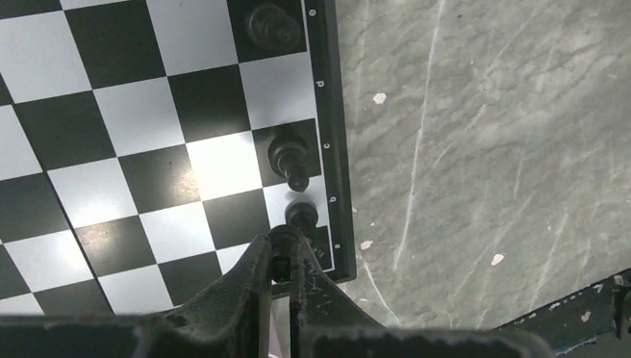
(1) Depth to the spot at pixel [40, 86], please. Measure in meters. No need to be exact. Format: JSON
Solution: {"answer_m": 0.17}
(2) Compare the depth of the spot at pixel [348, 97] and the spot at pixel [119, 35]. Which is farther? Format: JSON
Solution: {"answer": "spot at pixel [348, 97]"}
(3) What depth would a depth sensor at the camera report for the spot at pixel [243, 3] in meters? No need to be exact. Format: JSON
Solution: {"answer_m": 0.18}
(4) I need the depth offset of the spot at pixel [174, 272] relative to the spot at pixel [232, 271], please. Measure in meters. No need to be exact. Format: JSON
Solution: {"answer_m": 0.12}
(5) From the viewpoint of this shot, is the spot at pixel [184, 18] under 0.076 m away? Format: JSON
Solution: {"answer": false}
